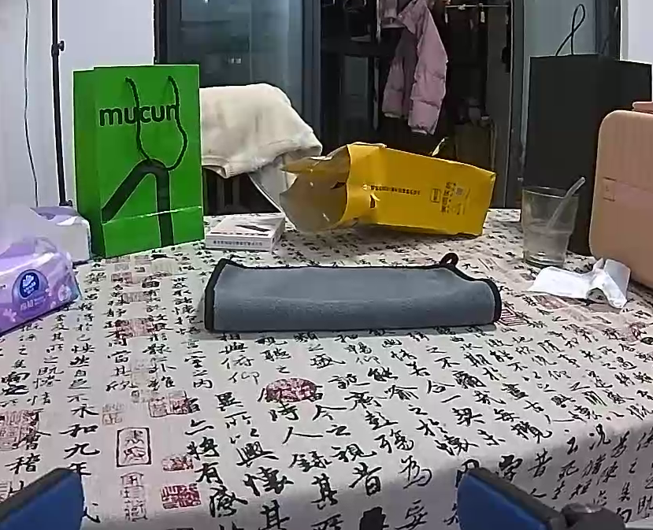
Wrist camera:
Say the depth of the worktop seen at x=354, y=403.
42 centimetres
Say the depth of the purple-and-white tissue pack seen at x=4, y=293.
50 centimetres
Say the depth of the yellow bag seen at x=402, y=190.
84 centimetres
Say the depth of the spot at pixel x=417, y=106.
300 centimetres
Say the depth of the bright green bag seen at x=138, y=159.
78 centimetres
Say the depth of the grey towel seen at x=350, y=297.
59 centimetres
